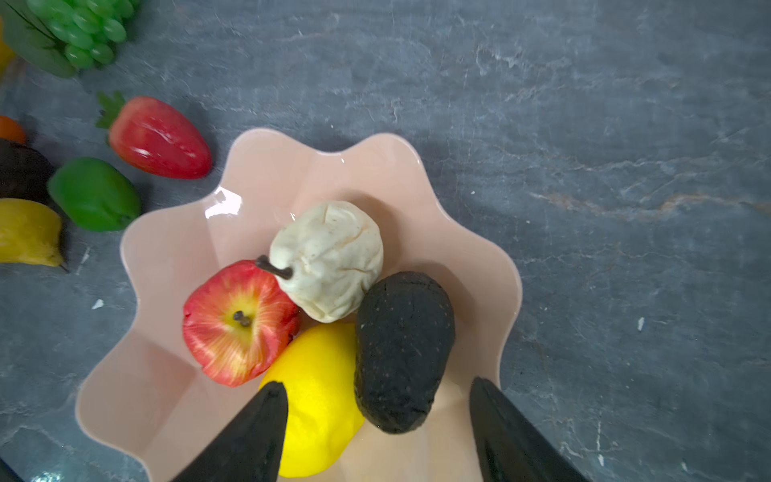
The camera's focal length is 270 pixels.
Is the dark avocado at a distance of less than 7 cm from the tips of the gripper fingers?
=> yes
